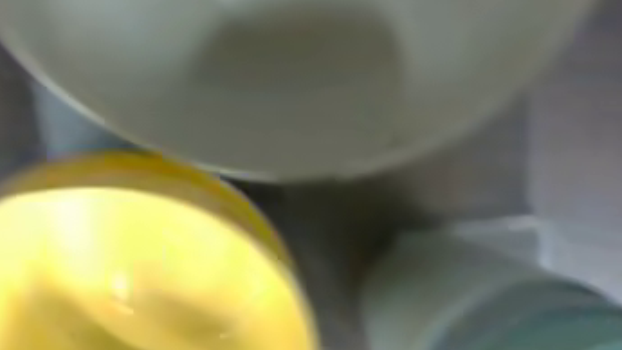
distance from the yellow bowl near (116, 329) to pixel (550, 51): 17.4 centimeters
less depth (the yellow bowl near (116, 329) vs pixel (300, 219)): the yellow bowl near (116, 329)
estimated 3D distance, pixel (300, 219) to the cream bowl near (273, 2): 9.2 centimeters
